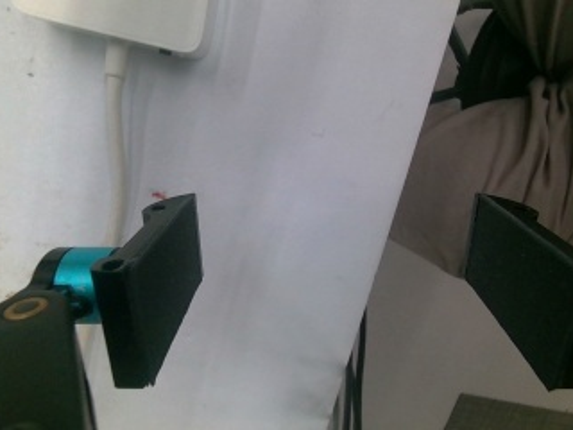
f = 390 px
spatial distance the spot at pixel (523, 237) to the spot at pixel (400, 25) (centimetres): 17.4
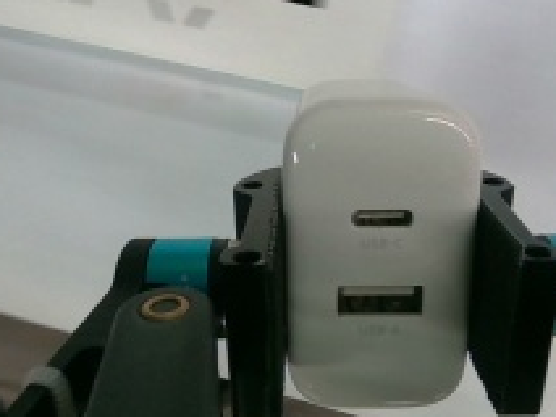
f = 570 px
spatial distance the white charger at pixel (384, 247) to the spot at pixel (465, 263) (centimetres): 1.5
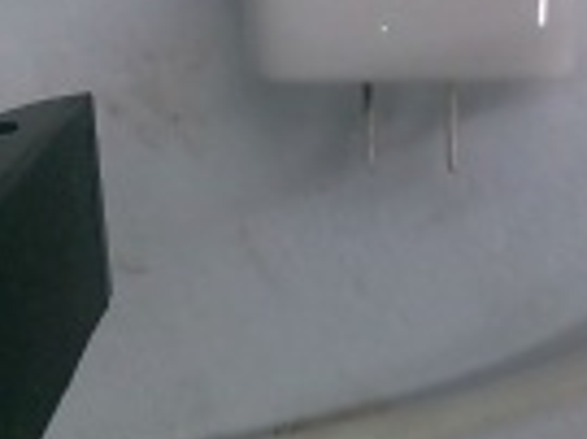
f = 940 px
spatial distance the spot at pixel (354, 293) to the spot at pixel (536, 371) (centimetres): 3.5
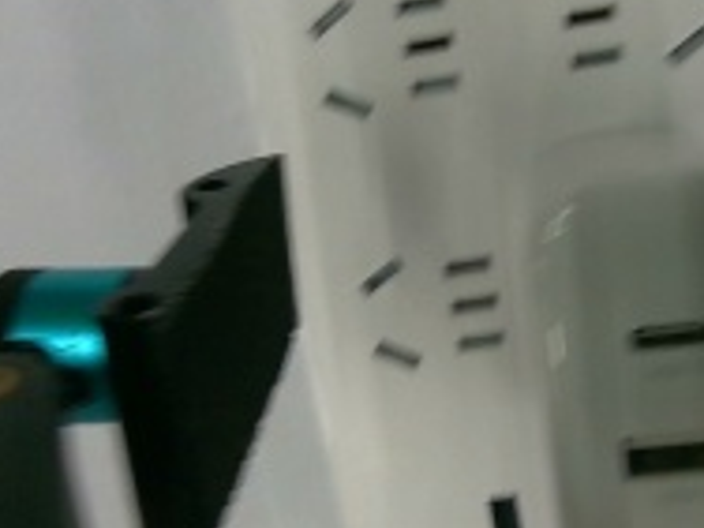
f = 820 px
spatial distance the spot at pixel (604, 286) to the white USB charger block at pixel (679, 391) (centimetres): 1.9
